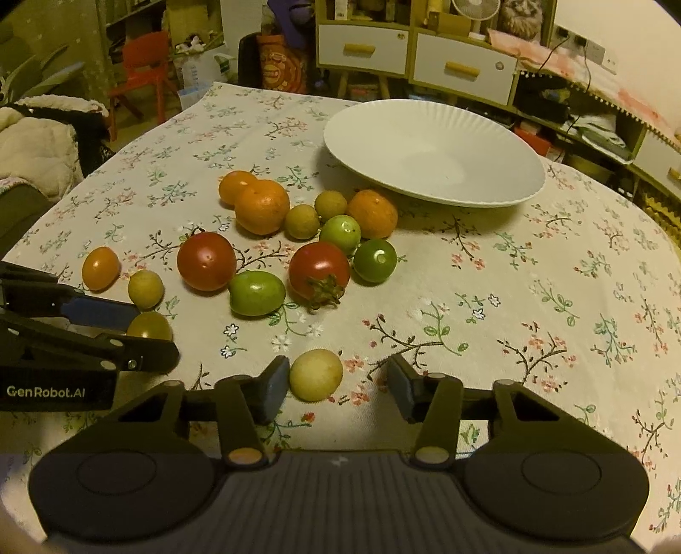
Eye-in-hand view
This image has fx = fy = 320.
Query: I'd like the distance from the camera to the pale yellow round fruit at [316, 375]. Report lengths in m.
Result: Around 0.122 m.
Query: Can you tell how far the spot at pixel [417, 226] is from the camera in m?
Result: Around 0.189 m.
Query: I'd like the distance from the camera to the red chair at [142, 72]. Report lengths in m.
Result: Around 0.900 m.
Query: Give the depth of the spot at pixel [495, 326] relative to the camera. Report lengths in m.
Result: Around 0.145 m.
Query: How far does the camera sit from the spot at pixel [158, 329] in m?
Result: Around 0.131 m.
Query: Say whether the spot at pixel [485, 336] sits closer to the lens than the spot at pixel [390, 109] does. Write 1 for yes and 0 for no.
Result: 1
